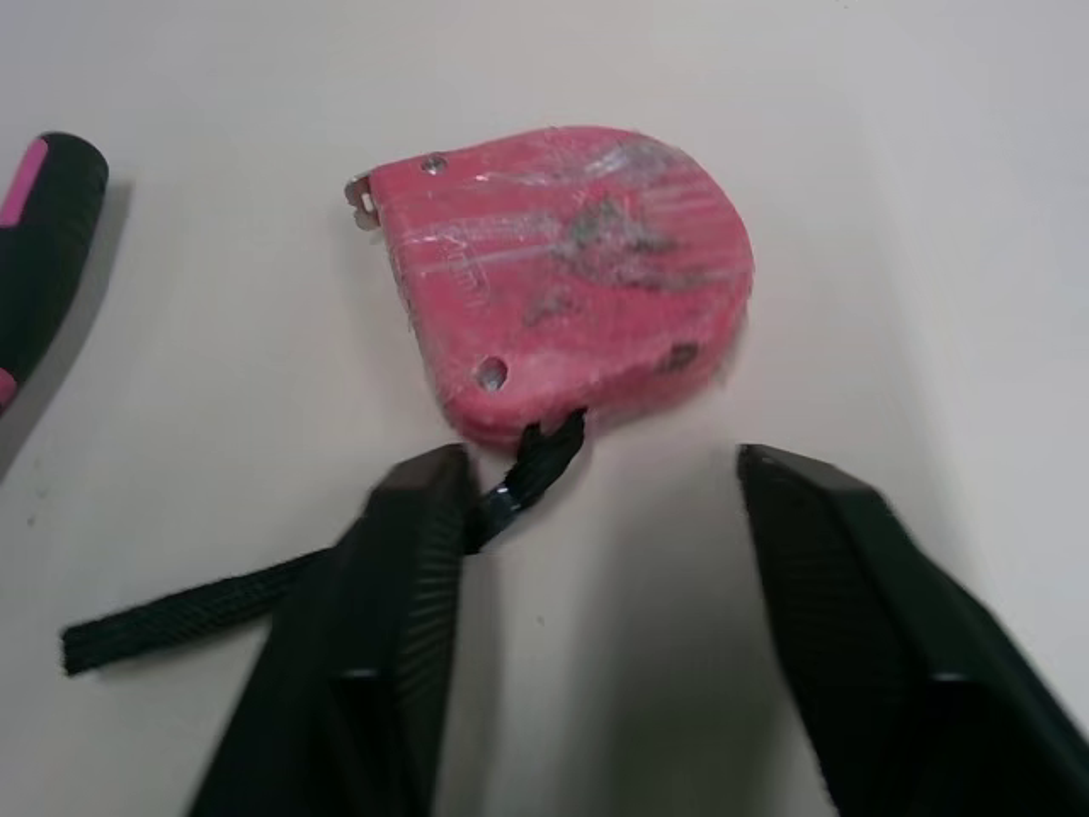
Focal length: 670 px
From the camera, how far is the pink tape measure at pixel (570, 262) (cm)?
~10.8cm
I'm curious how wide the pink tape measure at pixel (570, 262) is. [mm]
~57mm
